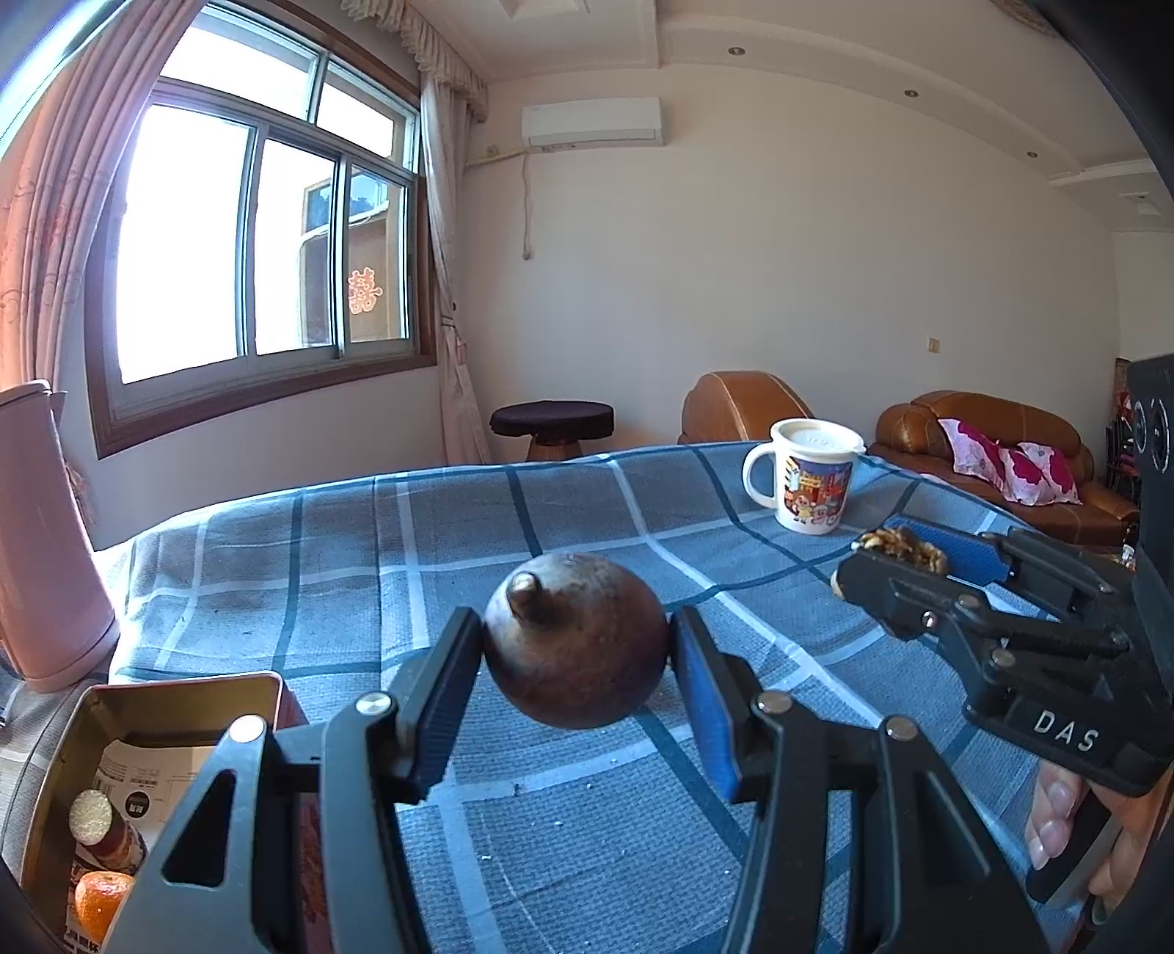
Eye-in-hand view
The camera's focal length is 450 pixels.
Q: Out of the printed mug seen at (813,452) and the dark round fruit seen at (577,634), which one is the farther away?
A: The printed mug
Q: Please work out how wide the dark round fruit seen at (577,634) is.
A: 1.8 in
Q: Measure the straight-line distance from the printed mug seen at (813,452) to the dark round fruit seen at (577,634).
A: 14.0 in
